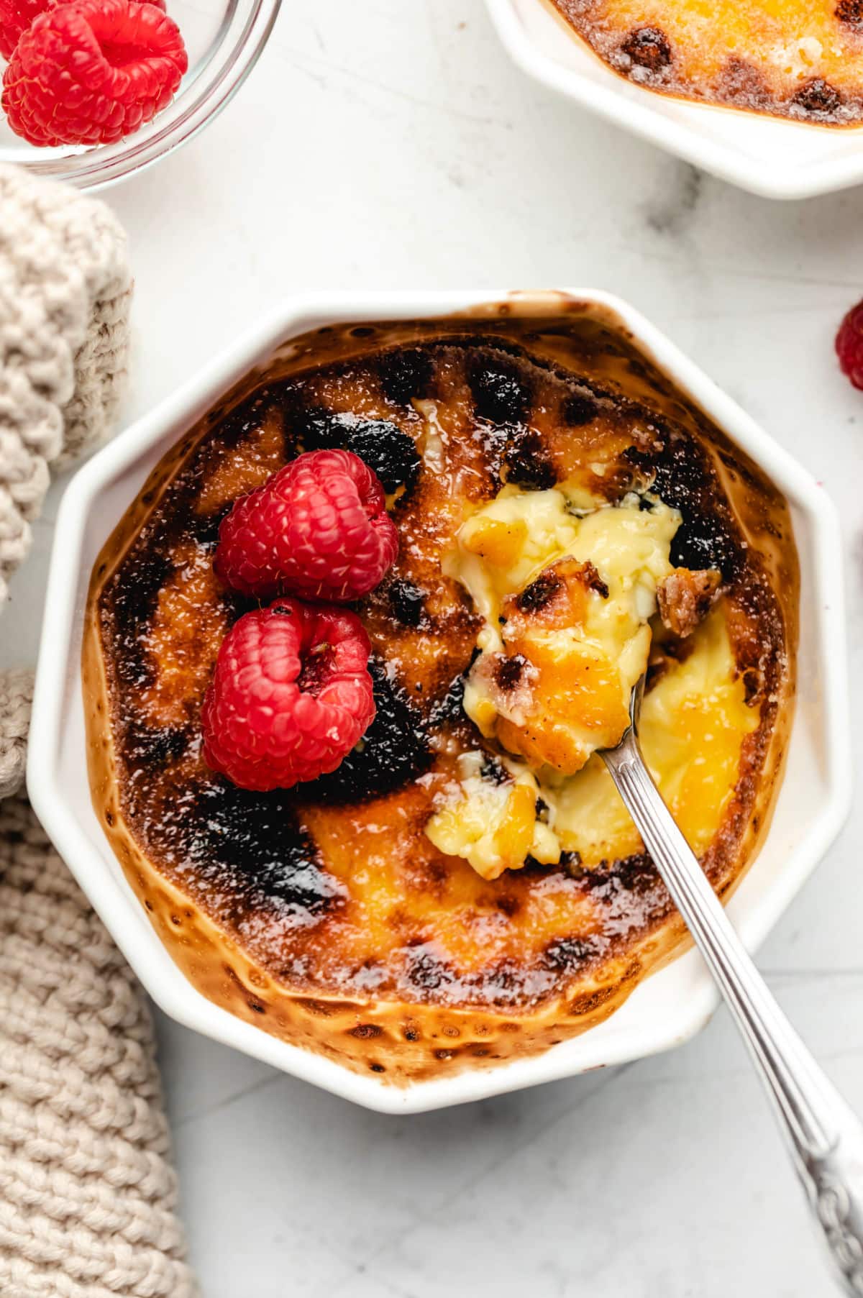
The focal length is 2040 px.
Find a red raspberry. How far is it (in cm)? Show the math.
Location: (287, 695)
Edge pixels: (235, 783), (339, 609)
Apparent size = sqrt((339 - 235)**2 + (783 - 609)**2) = 203 px
Physical size ~ 2.5 cm
Depth = focal length * physical size / apparent size = 2040 * 2.5 / 203 = 25.1 cm
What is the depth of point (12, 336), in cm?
23.9
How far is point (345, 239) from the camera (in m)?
0.291
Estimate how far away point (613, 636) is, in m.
0.260
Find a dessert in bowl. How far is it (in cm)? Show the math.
Location: (445, 787)
Edge pixels: (212, 1033), (685, 365)
Apparent size = sqrt((685 - 212)**2 + (1033 - 365)**2) = 819 px
Physical size ~ 10.7 cm
Depth = focal length * physical size / apparent size = 2040 * 10.7 / 819 = 26.7 cm
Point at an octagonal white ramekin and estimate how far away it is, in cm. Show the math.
Location: (664, 991)
Edge pixels: (40, 653), (845, 796)
Apparent size = sqrt((845 - 40)**2 + (796 - 653)**2) = 818 px
Physical size ~ 10.3 cm
Depth = focal length * physical size / apparent size = 2040 * 10.3 / 818 = 25.7 cm
